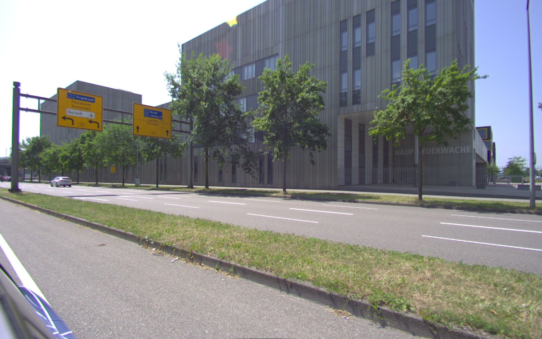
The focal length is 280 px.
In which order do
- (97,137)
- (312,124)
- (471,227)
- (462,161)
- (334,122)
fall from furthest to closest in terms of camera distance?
(97,137), (462,161), (334,122), (312,124), (471,227)

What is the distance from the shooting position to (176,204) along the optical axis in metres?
15.2

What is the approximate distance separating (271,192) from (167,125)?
500 inches

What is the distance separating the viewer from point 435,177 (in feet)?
123

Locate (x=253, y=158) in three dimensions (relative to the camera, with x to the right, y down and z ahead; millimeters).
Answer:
(-1174, -855, 25273)

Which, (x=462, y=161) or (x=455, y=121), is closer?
(x=455, y=121)

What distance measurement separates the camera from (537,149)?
1323 cm

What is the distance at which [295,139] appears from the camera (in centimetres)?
2512

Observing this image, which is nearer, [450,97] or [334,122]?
[450,97]

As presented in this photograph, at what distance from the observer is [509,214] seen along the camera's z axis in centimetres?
1178

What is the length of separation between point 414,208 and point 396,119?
20.2 feet

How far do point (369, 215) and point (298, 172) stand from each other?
19043 mm

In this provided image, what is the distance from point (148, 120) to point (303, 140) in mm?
15998

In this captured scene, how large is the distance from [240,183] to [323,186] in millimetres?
11773

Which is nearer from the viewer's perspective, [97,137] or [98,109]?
[98,109]

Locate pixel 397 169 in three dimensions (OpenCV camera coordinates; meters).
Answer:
(18.88, 0.18, 40.56)

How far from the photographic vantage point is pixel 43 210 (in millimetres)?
10904

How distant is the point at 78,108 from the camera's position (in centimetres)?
2290

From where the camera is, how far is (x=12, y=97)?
20.0 metres

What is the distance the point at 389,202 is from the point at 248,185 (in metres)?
20.8

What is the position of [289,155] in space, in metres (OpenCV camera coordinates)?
(2.02, -1.11, 25.41)

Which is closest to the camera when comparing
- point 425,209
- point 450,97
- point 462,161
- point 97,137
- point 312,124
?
point 425,209

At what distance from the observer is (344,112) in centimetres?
2674
